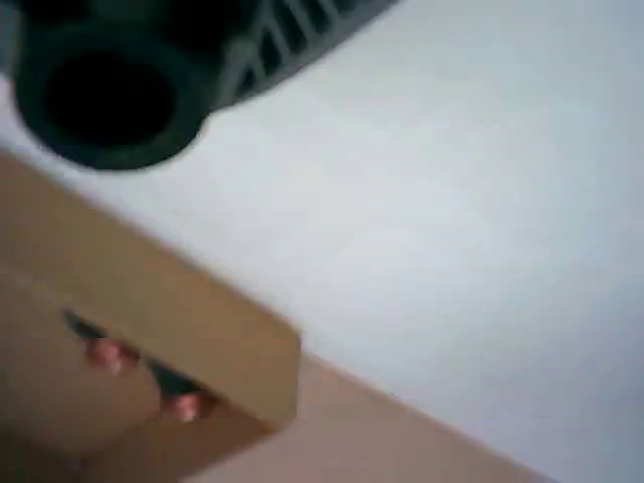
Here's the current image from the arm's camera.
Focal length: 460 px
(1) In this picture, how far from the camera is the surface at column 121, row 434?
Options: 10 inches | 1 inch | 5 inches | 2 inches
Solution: 10 inches
